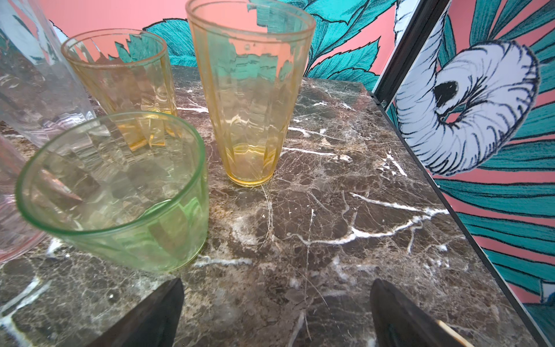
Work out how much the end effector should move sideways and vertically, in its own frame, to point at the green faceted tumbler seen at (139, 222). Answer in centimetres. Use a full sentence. The alignment correction needed for the green faceted tumbler seen at (139, 222) in the gripper's own frame is 5.7 cm to the left and 3.4 cm up.
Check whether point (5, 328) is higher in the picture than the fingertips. No.
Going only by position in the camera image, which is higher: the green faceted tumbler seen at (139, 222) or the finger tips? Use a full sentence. In the camera image, the green faceted tumbler seen at (139, 222) appears higher than the finger tips.
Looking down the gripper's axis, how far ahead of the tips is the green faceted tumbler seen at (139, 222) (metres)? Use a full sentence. Moving straight along its axis, the tool tip reaches the level of the green faceted tumbler seen at (139, 222) after 0.007 m.
